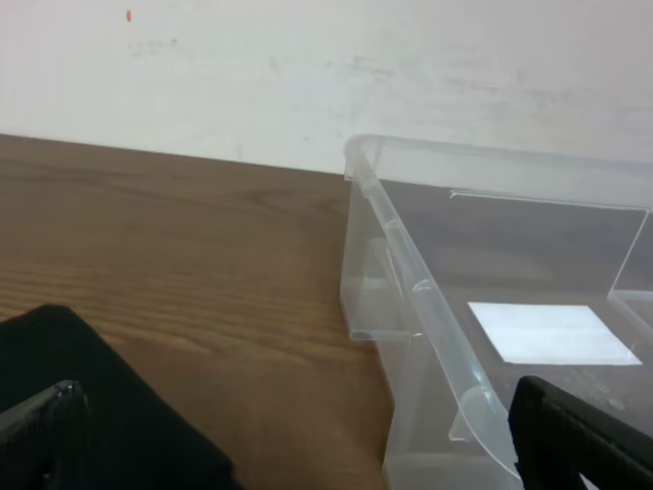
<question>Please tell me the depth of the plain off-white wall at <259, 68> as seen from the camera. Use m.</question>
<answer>0.533</answer>
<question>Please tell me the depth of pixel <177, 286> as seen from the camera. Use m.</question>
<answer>0.366</answer>
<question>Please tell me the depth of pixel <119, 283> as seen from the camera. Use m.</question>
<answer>0.354</answer>
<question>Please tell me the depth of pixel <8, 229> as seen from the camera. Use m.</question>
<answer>0.390</answer>
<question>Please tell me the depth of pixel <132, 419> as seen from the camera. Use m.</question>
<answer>0.219</answer>
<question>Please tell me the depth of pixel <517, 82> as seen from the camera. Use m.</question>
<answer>0.560</answer>
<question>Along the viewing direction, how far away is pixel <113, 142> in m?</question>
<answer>0.577</answer>
